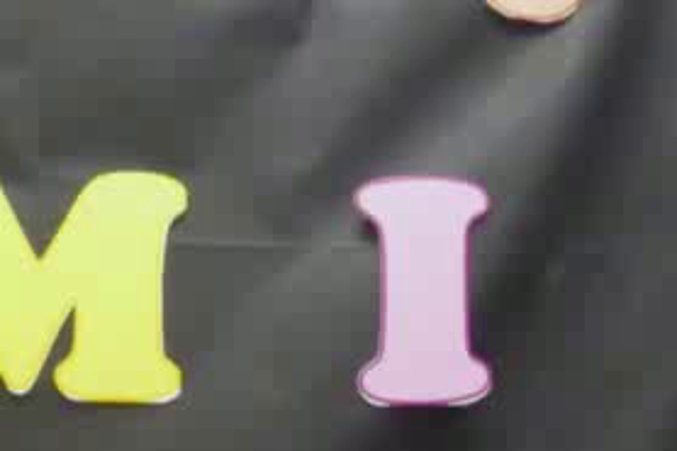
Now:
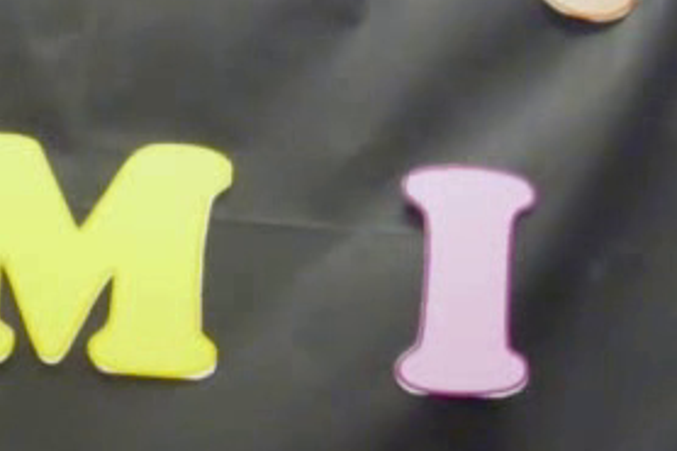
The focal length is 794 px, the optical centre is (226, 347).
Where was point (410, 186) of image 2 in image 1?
[363, 200]
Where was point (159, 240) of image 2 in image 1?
[118, 267]
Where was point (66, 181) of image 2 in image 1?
[25, 213]
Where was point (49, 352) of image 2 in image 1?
[17, 382]
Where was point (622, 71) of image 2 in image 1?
[571, 72]
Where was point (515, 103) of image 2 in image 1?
[464, 110]
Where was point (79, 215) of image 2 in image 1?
[38, 247]
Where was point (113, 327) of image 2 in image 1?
[77, 355]
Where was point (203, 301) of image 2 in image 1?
[164, 324]
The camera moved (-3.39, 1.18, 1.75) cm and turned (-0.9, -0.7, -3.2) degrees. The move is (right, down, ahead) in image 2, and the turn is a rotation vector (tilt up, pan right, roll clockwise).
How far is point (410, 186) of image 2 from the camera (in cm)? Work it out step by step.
In image 1: (363, 200)
Lens distortion: too large to triangulate
Estimated depth ≈ 93.3 cm
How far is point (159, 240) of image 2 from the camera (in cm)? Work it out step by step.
In image 1: (118, 267)
Lens distortion: too large to triangulate
Estimated depth ≈ 93.8 cm
